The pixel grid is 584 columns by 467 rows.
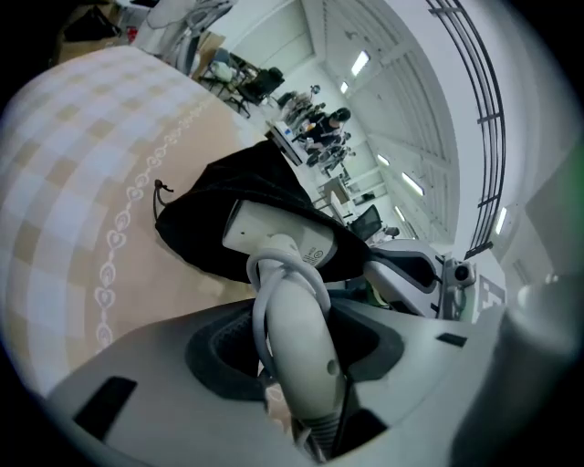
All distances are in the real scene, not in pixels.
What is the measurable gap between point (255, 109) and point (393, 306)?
4.20 metres

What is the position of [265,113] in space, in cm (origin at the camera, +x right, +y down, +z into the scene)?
(-78.8, -333.0, 316.7)

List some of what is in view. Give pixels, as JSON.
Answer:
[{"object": "white hair dryer", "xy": [294, 342]}]

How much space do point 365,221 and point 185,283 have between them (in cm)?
162.8

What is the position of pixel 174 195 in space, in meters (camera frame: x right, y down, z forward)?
(-0.140, -0.042, 0.130)

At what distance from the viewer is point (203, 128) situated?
18.7 centimetres

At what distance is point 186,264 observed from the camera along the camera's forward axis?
0.12 meters

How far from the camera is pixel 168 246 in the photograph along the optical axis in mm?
109

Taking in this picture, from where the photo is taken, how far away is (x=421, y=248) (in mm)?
125

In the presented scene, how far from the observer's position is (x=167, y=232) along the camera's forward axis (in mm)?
109

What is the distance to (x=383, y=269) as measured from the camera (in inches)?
4.49

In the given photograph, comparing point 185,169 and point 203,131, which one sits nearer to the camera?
point 185,169

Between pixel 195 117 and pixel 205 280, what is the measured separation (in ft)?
0.92

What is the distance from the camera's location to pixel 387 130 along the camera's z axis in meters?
3.16

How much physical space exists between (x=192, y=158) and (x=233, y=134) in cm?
14.0

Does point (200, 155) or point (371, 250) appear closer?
point (371, 250)

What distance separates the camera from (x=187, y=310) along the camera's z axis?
4.02 inches

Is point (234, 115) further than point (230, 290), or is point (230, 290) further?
point (234, 115)
